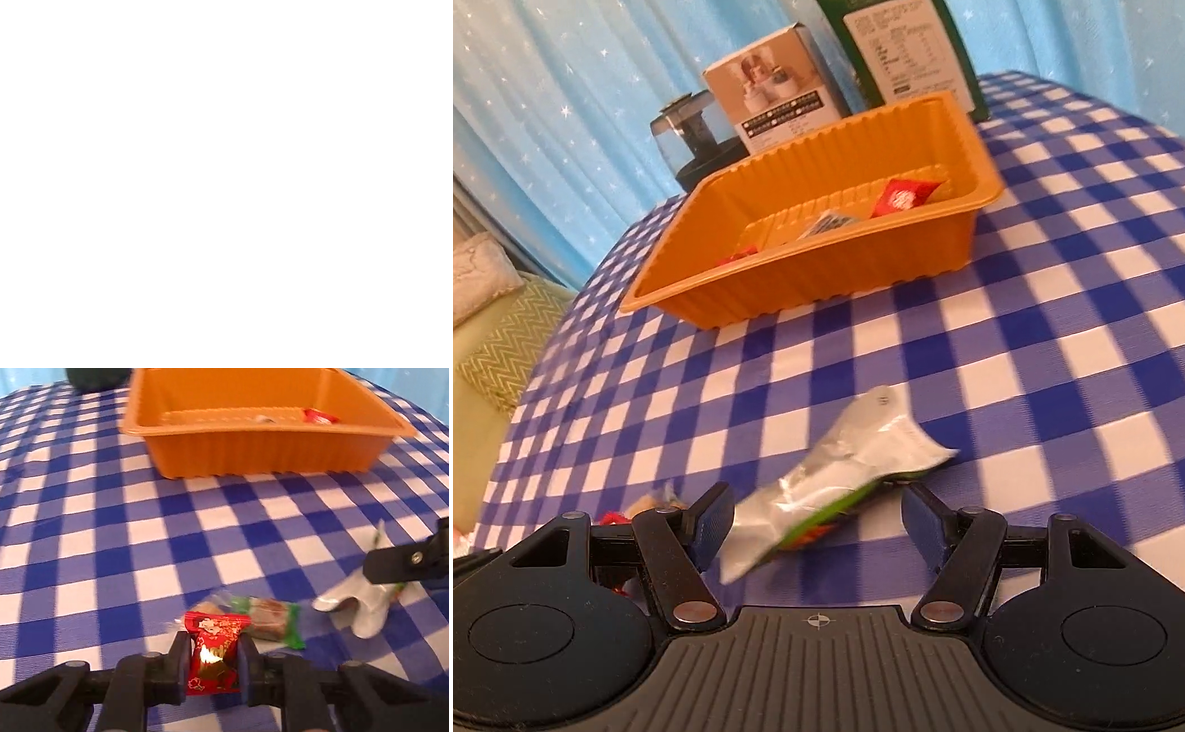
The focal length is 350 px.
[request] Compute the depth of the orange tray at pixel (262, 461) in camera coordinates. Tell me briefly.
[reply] Estimated at 30.6 centimeters.
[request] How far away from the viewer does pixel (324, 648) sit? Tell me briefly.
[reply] Roughly 19.0 centimeters from the viewpoint.
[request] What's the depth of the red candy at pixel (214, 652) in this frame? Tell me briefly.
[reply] 14.1 centimeters from the camera.
